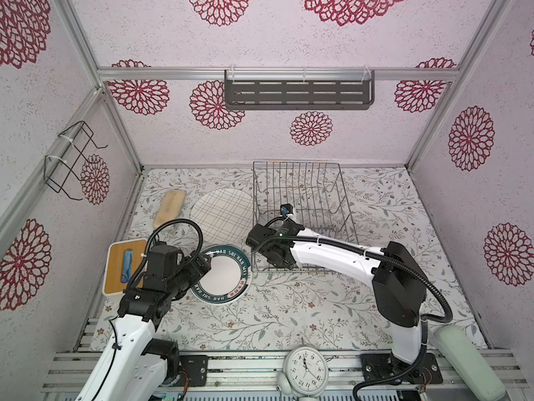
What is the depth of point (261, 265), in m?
0.95
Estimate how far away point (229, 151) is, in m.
1.22
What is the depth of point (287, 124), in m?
1.13
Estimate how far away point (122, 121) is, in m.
1.08
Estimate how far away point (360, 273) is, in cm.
51.1
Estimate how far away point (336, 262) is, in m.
0.55
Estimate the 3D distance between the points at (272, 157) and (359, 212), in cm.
42.5
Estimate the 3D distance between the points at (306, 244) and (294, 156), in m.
0.72
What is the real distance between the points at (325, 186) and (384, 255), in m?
0.67
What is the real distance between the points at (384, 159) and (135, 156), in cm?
107.3
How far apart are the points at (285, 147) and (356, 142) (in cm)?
29.5
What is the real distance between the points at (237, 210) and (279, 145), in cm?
34.0
